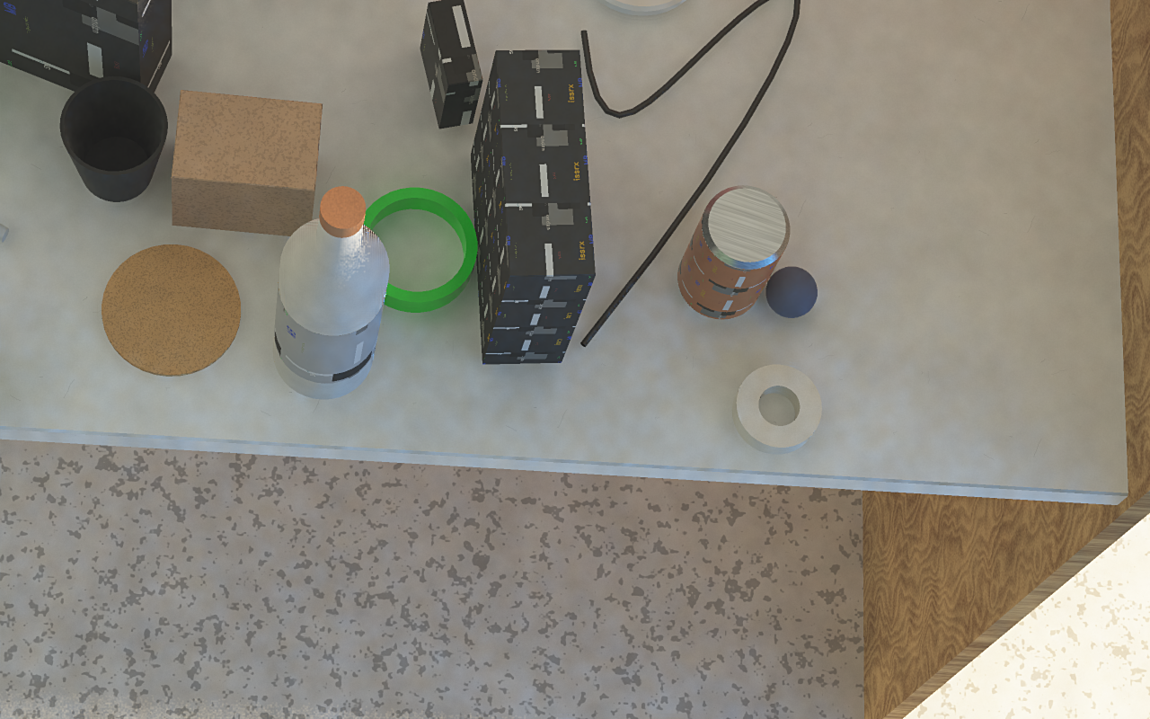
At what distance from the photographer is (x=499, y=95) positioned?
80.27 inches

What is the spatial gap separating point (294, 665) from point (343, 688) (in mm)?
58

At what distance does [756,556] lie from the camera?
3.131 m

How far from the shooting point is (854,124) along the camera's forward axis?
2285 millimetres

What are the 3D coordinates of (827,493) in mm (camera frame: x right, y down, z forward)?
(278, 148, 3164)

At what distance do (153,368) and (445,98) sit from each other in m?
0.300

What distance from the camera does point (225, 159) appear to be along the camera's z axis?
2.102 meters

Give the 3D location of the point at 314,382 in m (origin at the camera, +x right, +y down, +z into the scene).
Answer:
(-0.192, 0.017, 2.121)

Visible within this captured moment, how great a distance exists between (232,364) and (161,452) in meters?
0.948

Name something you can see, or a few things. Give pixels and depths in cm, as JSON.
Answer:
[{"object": "ball", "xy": [791, 292], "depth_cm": 219.2}, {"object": "box", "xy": [451, 63], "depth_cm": 216.4}]

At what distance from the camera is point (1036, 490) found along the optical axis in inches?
87.00

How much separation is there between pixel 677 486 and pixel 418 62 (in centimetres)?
99.3

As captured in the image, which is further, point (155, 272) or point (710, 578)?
point (710, 578)

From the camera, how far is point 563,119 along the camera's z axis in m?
2.039

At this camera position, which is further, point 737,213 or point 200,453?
point 200,453

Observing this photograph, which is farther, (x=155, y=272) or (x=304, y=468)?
(x=304, y=468)

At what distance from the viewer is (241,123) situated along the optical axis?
6.932 feet

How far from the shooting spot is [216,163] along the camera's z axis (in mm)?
2101
